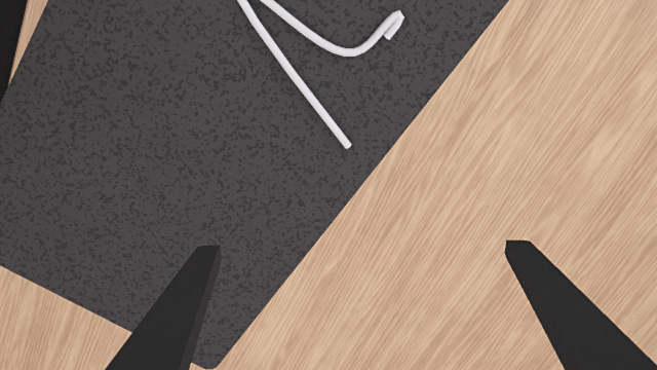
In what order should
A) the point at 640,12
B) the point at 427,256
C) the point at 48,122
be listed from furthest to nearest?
1. the point at 427,256
2. the point at 48,122
3. the point at 640,12

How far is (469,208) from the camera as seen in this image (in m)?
0.515

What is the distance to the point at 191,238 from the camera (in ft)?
1.740

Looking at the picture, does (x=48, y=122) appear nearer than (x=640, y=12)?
No

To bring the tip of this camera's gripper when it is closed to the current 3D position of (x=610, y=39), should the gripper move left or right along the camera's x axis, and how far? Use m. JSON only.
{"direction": "right", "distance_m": 0.210}

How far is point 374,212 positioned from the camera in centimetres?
51.7

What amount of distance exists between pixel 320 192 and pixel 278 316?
143 mm

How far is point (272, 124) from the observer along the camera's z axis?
48.2cm

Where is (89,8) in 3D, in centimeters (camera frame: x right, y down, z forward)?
(-18.4, -13.6, 44.3)

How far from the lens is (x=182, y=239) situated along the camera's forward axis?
53.1 centimetres

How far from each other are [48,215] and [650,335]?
59.2 centimetres

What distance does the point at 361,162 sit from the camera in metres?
0.496

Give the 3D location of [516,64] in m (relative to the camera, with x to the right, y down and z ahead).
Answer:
(0.151, -0.096, 0.459)

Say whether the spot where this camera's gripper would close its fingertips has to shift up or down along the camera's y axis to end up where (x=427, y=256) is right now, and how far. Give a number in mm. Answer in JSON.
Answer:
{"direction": "down", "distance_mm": 47}

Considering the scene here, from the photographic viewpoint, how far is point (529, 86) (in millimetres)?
467

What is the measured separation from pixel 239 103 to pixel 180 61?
0.057 meters

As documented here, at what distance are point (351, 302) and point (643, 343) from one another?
299mm

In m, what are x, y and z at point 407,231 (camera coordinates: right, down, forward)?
(0.072, 0.043, 0.525)

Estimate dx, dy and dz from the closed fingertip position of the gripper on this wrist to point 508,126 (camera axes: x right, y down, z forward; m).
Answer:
(0.140, -0.069, 0.303)

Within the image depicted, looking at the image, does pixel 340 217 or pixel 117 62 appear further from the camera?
pixel 340 217

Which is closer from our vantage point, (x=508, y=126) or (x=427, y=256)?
(x=508, y=126)

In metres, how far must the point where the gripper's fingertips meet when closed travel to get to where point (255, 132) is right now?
0.322

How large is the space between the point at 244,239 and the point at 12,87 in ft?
0.759

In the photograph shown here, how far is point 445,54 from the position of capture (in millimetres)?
456

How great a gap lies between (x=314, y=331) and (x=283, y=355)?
4.4 centimetres

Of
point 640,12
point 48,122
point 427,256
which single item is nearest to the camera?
point 640,12

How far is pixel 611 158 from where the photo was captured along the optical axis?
1.617 ft
